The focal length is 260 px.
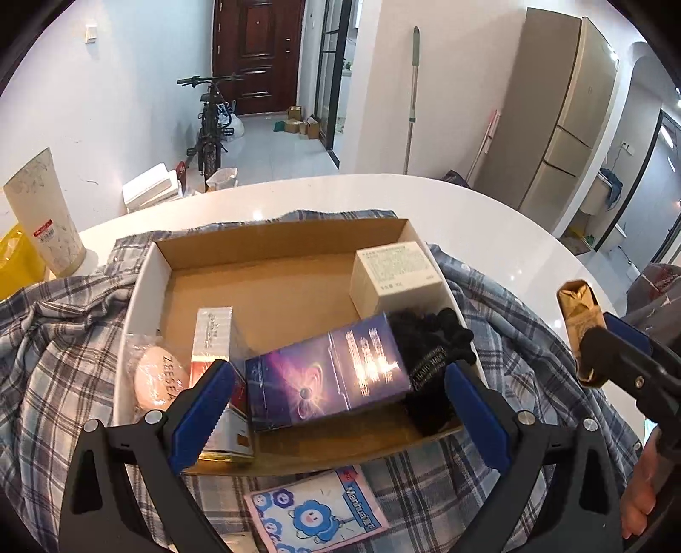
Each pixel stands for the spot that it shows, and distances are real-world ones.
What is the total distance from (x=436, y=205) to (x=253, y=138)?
2745mm

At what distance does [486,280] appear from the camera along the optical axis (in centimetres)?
23.7

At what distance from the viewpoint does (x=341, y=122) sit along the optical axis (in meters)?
2.161

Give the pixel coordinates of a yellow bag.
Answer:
(17, 259)

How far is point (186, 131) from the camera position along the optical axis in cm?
179.1

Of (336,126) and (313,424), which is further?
(336,126)

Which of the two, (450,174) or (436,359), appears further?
(450,174)

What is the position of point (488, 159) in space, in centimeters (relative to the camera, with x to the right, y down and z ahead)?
(102.8, -88.4, 144.0)

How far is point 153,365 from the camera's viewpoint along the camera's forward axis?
4.82 inches

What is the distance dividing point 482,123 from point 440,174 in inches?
18.93

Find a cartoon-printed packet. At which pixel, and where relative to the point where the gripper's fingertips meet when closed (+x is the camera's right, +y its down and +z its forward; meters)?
(314, 511), offset (-0.014, 0.088, -0.026)

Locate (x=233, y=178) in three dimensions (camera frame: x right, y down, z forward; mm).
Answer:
(-606, -612, 1303)

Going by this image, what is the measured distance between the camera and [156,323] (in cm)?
18.0

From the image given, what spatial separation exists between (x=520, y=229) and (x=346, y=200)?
0.313 meters

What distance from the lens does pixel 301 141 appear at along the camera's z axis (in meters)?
2.397

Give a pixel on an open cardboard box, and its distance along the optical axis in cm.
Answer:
[272, 255], 23.5 cm

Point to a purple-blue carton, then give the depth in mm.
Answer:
[327, 374], 134 mm

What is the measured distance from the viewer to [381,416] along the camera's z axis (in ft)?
0.526

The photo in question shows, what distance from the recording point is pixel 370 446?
5.77 inches

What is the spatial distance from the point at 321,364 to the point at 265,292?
0.334 ft

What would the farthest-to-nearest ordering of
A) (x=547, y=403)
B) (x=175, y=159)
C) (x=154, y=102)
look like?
1. (x=175, y=159)
2. (x=154, y=102)
3. (x=547, y=403)

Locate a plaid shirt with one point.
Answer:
[64,349]

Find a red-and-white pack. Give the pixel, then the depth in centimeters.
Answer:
(211, 340), 12.9 centimeters
